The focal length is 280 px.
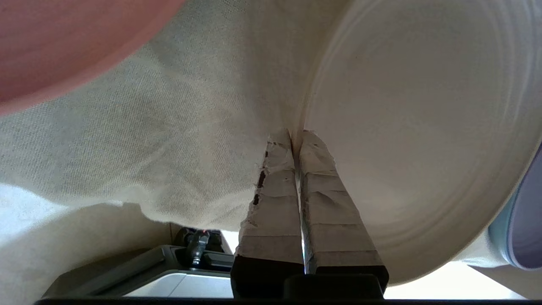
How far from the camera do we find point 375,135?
0.579 feet

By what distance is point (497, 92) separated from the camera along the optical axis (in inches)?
7.55

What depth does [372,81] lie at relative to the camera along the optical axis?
0.162 meters

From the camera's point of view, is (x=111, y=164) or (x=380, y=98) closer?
(x=111, y=164)

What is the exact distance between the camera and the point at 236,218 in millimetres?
171

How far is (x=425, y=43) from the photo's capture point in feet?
0.539

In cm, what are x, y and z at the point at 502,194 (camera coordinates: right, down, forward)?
(17.0, 2.8, 20.1)

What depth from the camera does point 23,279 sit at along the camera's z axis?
0.517 metres

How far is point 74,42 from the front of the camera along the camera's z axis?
94mm

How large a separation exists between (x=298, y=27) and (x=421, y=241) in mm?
172

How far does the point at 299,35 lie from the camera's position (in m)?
0.134

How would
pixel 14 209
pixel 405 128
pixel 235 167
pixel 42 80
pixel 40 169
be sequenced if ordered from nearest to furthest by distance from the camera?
pixel 42 80, pixel 40 169, pixel 235 167, pixel 405 128, pixel 14 209

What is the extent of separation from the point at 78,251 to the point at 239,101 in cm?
60.0

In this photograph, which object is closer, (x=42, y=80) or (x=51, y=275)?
(x=42, y=80)

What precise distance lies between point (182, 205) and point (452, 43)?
0.624 feet

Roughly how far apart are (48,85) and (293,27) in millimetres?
102

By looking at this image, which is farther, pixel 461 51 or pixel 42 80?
pixel 461 51

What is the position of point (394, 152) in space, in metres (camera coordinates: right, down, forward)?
(0.083, -0.003, 0.186)

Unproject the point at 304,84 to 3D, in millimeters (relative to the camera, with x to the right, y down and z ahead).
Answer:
(17, -37, 143)

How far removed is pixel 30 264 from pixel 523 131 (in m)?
0.747

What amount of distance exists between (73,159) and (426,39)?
0.197 metres

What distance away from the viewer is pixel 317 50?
0.464 ft

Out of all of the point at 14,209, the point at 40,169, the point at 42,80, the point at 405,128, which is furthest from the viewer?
the point at 14,209
